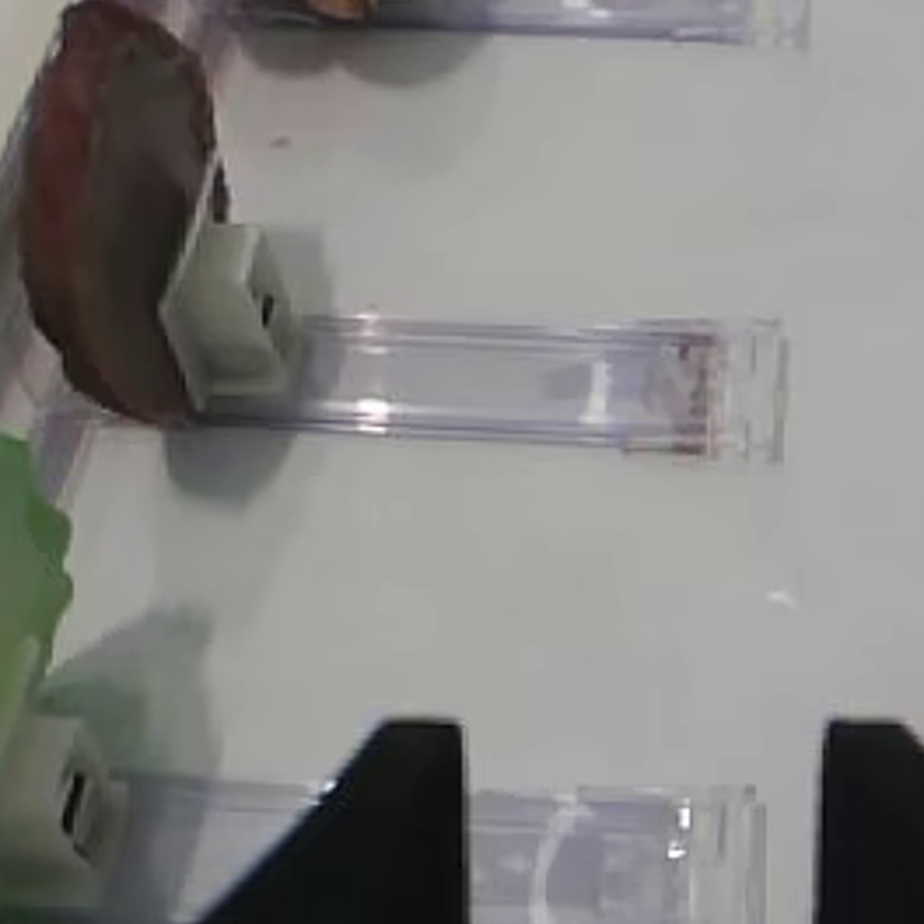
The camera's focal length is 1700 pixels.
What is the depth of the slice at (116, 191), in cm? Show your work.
Physical span ≈ 7.4 cm
Edge pixels: (98, 401), (133, 11)
Apparent span = √((133 − 98)² + (401 − 11)²) = 392 px
Distance from the camera = focal length × physical span ÷ apparent span = 1700 × 7.4 ÷ 392 = 32.1 cm
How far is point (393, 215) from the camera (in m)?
0.414
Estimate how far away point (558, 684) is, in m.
0.330
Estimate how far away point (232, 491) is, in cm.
35.8
